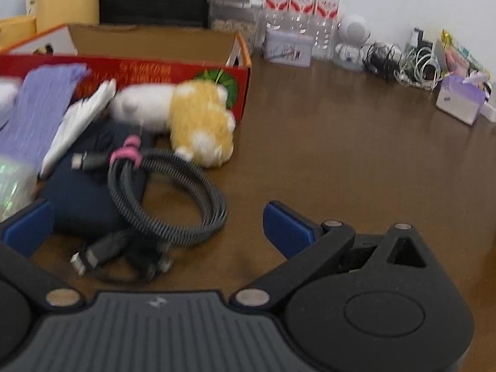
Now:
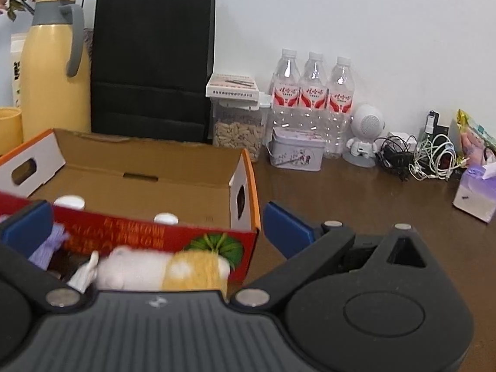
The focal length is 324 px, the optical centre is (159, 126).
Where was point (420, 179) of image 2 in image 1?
[406, 86]
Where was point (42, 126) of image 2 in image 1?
[56, 22]
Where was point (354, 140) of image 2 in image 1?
[342, 45]
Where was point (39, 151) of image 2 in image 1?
[55, 40]
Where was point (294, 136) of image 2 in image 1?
[285, 33]
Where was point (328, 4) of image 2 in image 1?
out of view
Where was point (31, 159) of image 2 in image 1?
[48, 45]
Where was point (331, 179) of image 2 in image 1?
[320, 73]
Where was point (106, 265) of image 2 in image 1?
[122, 92]
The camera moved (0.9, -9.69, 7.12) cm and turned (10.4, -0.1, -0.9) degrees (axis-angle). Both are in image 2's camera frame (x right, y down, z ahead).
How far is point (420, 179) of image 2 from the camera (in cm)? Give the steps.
Same point in image 1: (406, 86)
Lens distortion: too large to triangulate
Depth by eye ≈ 53.8 cm
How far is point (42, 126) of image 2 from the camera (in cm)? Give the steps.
Same point in image 1: (56, 22)
Lens distortion: too large to triangulate
Depth by eye ≈ 57.6 cm
